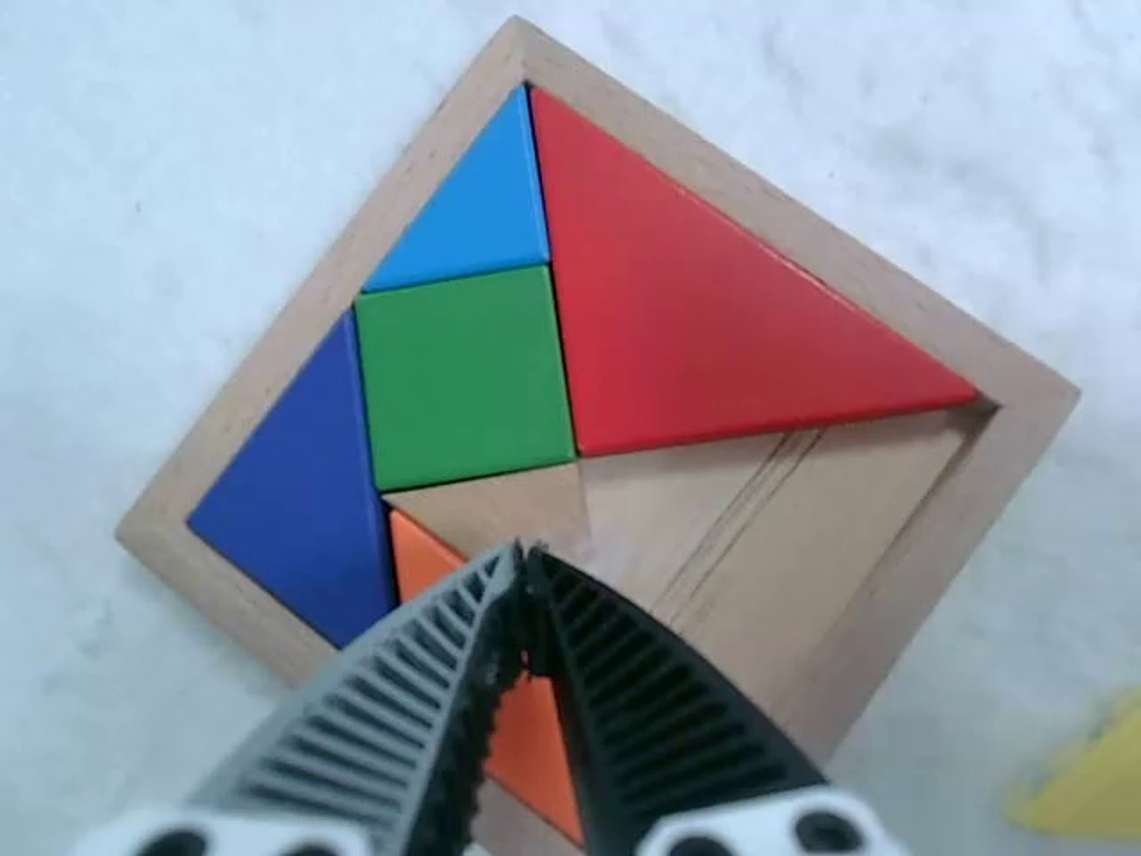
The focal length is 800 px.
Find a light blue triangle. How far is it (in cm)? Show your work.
Pixel: (473, 204)
Edge pixels: (442, 185), (544, 263)
Size in pixels = sqrt((544 - 442)**2 + (263 - 185)**2) = 128 px
Real size ~ 2.4 cm
Distance = focal length * real size / size in pixels = 800 * 2.4 / 128 = 15.0 cm
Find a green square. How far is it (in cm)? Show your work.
Pixel: (467, 375)
Edge pixels: (448, 281), (476, 477)
Size in pixels = sqrt((476 - 448)**2 + (477 - 281)**2) = 198 px
Real size ~ 3.5 cm
Distance = focal length * real size / size in pixels = 800 * 3.5 / 198 = 14.1 cm
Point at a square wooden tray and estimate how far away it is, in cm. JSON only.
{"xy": [1017, 419], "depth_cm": 13.7}
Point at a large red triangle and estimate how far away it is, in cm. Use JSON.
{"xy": [714, 304], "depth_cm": 14.0}
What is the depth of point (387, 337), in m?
0.14
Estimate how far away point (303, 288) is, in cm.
14.6
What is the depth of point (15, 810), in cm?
14.6
